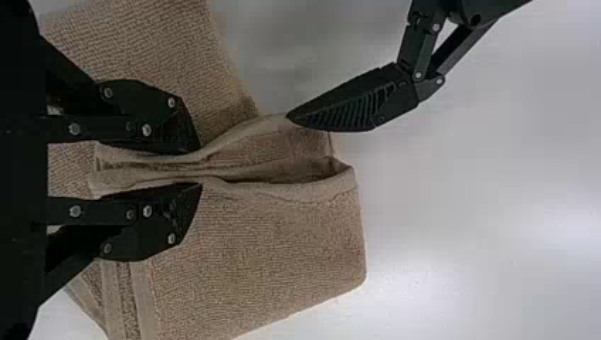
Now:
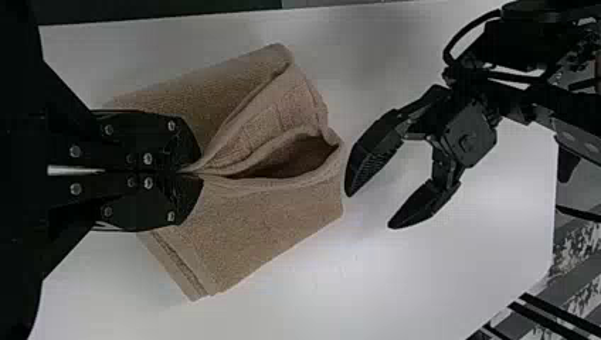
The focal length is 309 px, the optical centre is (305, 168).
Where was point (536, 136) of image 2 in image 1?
out of view
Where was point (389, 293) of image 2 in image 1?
out of view
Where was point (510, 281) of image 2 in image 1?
out of view
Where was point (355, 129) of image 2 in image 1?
hidden
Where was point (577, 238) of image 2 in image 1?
out of view
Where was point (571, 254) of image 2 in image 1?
out of view
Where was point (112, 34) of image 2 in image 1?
out of view
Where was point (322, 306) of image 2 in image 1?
out of view
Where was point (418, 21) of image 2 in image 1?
out of view
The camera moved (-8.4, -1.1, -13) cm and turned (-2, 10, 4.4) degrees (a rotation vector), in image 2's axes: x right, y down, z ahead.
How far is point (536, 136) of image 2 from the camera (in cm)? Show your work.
In image 1: out of view, so can't triangulate
Depth by eye ≈ 59.0 cm
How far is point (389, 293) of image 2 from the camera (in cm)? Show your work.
In image 1: out of view, so can't triangulate
Depth by eye ≈ 46.4 cm
